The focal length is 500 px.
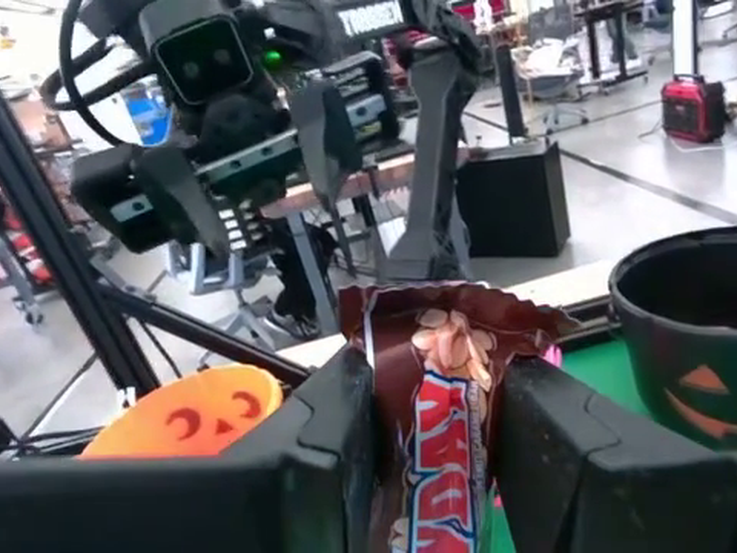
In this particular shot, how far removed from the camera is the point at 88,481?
3.4 cm

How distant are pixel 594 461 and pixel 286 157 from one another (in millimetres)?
266

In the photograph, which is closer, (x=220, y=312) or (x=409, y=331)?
(x=409, y=331)

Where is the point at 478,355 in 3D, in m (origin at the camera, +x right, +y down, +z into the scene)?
(0.020, 0.014, 0.090)

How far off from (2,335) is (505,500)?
504.9 centimetres

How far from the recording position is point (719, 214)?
255.5cm

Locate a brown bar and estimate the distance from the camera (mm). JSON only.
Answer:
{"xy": [441, 423], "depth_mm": 82}

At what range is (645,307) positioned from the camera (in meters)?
0.47

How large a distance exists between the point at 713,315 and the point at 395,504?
1.683 ft

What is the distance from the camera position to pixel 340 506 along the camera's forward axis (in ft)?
0.20

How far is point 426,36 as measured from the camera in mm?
530

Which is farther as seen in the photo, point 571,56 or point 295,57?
point 571,56

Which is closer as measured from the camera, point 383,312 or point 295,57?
point 383,312

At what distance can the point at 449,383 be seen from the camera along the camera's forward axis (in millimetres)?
85

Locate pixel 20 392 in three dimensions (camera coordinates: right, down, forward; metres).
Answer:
(-2.125, 0.709, 3.046)

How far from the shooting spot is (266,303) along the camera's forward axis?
2.70m

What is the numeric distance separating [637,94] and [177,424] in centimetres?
568.9

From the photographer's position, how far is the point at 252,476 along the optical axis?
0.04 m
